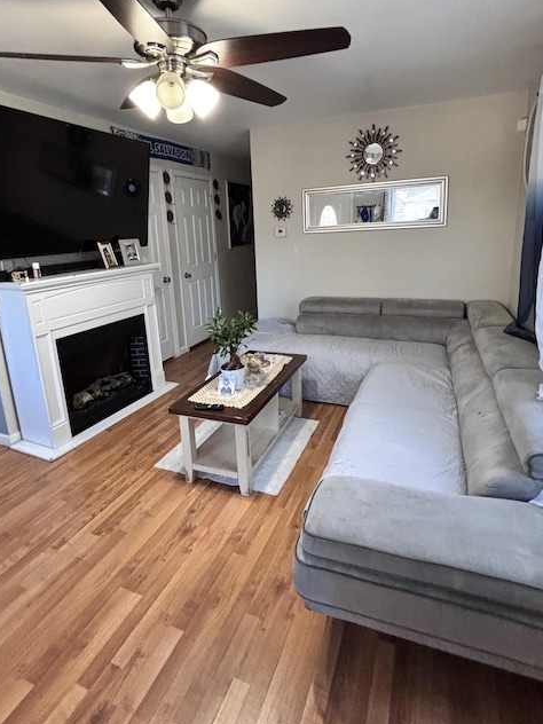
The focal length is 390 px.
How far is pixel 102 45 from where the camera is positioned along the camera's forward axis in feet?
5.68

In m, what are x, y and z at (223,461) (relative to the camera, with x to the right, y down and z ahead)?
(-0.28, 0.56, 2.34)

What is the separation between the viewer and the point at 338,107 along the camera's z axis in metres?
3.01

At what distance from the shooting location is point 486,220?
3.23m

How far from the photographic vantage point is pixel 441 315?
3354 millimetres

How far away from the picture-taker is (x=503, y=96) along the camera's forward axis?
9.53ft

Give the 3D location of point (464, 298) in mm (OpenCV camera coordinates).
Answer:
(1754, -603, 3497)

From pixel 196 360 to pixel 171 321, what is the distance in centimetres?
52

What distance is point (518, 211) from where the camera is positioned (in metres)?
3.10

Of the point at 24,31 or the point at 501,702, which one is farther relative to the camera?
the point at 24,31

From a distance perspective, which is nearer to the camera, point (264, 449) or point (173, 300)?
point (264, 449)

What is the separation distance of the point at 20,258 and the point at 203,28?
1.85 metres

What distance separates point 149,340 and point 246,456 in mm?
1745

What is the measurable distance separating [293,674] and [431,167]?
140 inches

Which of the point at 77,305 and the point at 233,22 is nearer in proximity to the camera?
the point at 233,22

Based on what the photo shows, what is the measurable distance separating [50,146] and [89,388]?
1.79 m

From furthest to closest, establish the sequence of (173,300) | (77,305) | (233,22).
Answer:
1. (173,300)
2. (77,305)
3. (233,22)

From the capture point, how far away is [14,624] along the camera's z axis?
155cm

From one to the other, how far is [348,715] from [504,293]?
3.22 m

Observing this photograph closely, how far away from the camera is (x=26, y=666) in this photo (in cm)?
142

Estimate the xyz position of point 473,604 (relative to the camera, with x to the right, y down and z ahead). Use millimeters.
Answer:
(521, 613, 1086)

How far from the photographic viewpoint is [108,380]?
3309 millimetres

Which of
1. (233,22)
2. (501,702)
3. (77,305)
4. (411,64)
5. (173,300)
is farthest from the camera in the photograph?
(173,300)
